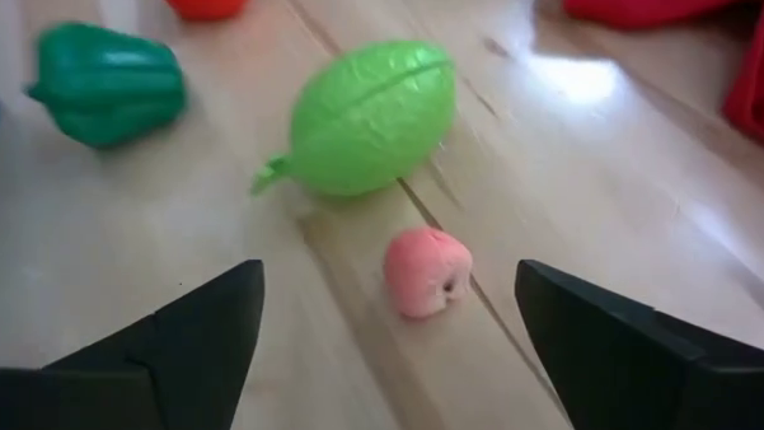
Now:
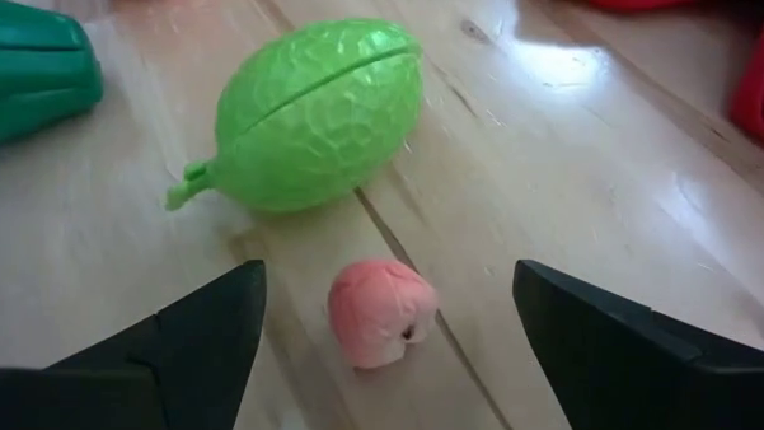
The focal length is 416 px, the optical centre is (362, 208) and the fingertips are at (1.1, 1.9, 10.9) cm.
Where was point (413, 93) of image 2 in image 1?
[449, 98]
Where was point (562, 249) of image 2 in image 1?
[578, 230]
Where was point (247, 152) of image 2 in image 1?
[323, 143]
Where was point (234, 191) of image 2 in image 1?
[307, 177]
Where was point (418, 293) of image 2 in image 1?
[458, 251]
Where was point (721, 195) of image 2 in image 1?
[716, 183]
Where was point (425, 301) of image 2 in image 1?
[463, 258]
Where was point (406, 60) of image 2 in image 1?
[443, 71]
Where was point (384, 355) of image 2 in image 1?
[430, 305]
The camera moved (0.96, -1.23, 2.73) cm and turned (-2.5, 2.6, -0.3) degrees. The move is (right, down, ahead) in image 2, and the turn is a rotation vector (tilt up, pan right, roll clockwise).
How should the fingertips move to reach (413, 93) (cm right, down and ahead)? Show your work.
In image 1: (449, 98)
Lens distortion: small
Without the rotation = (449, 98) rotated by (2.5, -2.6, 0.3) degrees = (431, 80)
Parallax in x = 431 - 413 = 18 px
Pixels from centre = 431 - 362 = 69 px
Depth = (focal length * move right - pixels from centre * move ahead) / parallax = (416 * 0.96 - 69 * 2.73) / 18 = (399.36 - 188.37) / 18 = 210.99 / 18 = 11.7 cm
Right of the camera = (x - centre x) * depth / focal length = (413 - 362) * 11.7 / 416 = 1.4 cm
Down from the camera = (y - centre y) * depth / focal length = (93 - 208) * 11.7 / 416 = -3.2 cm
From the fingertips = (right, down, depth) - fingertips = (1.4, -3.2, 11.7) - (1.1, 1.9, 10.9) = (0.3, -5.1, 0.8) cm
Would the fingertips close on that exact spot? no
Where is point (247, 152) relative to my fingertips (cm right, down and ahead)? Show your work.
In image 1: (323, 143)
Lens distortion: small
Without the rotation = (323, 143) rotated by (2.5, -2.6, 0.3) degrees = (304, 124)
Parallax in x = 304 - 247 = 57 px
Pixels from centre = 304 - 362 = -58 px
Depth = (focal length * move right - pixels from centre * move ahead) / parallax = (416 * 0.96 - (-58) * 2.73) / 57 = (399.36 - (-158.34)) / 57 = 557.7 / 57 = 9.8 cm
Right of the camera = (x - centre x) * depth / focal length = (247 - 362) * 9.8 / 416 = -2.7 cm
Down from the camera = (y - centre y) * depth / focal length = (152 - 208) * 9.8 / 416 = -1.3 cm
From the fingertips = (right, down, depth) - fingertips = (-2.7, -1.3, 9.8) - (1.1, 1.9, 10.9) = (-3.8, -3.2, -1.1) cm
Would the fingertips close on that exact spot? no
